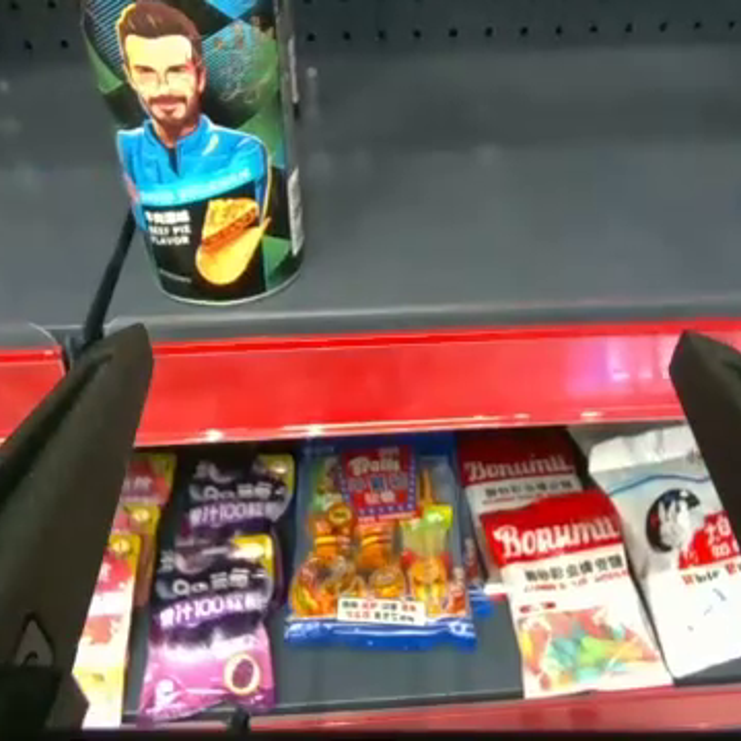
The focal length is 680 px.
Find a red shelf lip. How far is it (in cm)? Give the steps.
Position in the image: (332, 383)
Opposite edges: (579, 325), (583, 420)
Span in pixels = √((583 − 579)² + (420 − 325)²) = 95 px
Actual span ≈ 4.0 cm
Depth = focal length × actual span / span in pixels = 680 × 4.0 / 95 = 28.6 cm
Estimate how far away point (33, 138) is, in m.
0.386
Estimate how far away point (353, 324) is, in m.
0.263
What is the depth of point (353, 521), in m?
0.640
